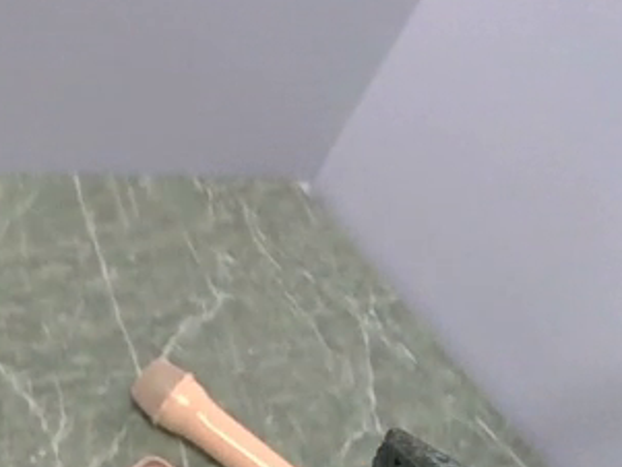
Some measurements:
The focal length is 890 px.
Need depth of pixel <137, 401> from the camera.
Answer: 69.1 centimeters.
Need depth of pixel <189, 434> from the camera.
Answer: 68.4 centimeters.
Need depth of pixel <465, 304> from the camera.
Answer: 104.3 centimeters.
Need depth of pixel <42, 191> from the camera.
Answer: 88.2 centimeters.
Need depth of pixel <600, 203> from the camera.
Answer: 94.3 centimeters.
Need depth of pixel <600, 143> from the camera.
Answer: 94.4 centimeters.
